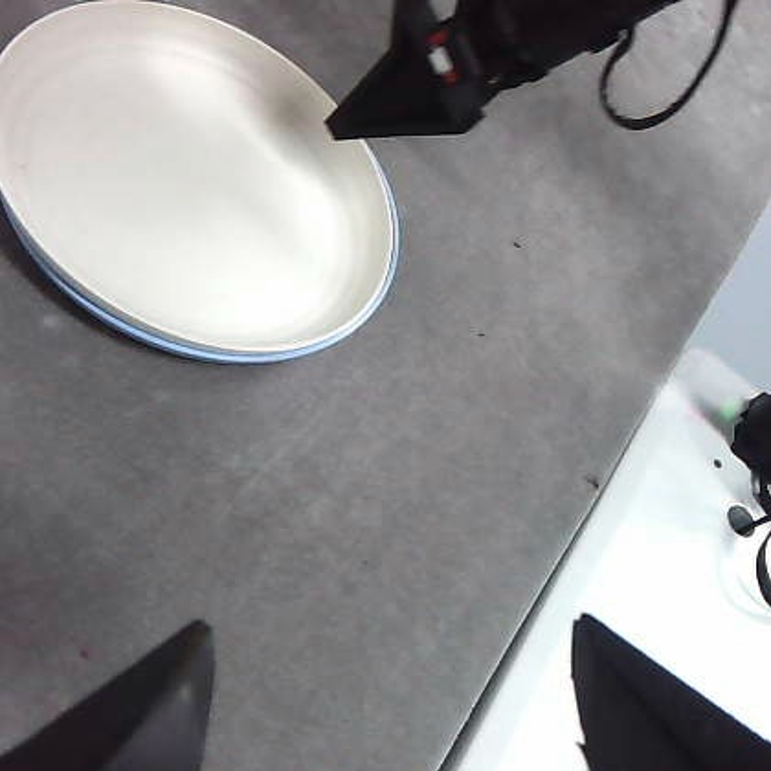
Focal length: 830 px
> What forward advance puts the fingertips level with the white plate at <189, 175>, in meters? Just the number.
0.352
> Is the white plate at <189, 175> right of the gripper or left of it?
left
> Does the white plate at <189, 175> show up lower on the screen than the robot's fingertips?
no
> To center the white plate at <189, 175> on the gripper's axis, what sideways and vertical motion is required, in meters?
0.108 left, 0.049 up
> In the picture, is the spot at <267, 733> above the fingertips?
no
